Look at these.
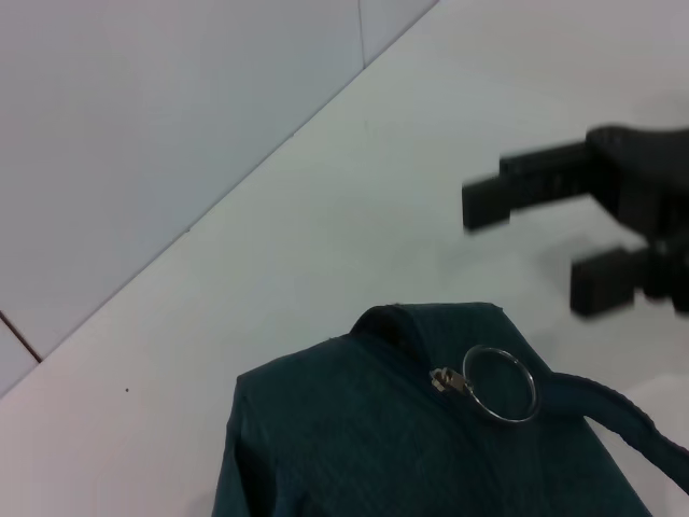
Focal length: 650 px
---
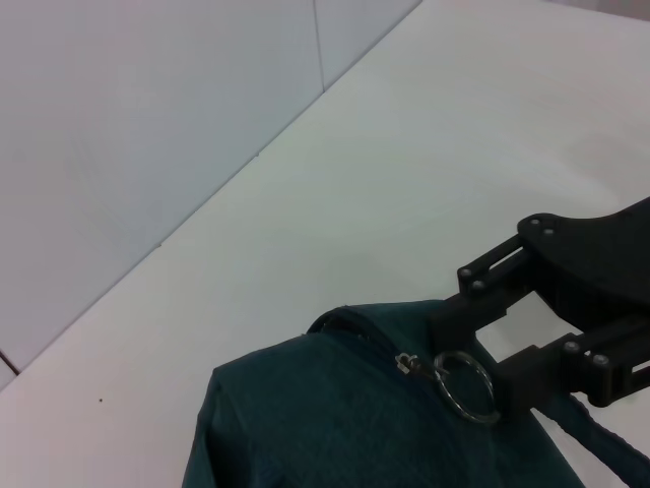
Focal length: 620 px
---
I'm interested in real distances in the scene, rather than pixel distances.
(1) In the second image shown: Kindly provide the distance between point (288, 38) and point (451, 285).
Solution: 25.5 cm
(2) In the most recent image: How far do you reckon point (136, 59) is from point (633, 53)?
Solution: 45.7 cm
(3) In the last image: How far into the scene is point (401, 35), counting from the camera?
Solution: 64.8 cm
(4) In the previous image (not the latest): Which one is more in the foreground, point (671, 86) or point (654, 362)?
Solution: Point (654, 362)
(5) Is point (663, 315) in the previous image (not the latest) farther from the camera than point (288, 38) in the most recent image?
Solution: No
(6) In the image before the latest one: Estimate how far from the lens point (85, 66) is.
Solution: 36.6 cm
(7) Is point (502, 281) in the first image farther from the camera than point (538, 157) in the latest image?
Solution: No
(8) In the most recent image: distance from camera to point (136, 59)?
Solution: 40.4 cm
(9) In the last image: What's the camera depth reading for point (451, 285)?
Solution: 42.6 cm
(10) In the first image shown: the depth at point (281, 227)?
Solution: 47.0 cm
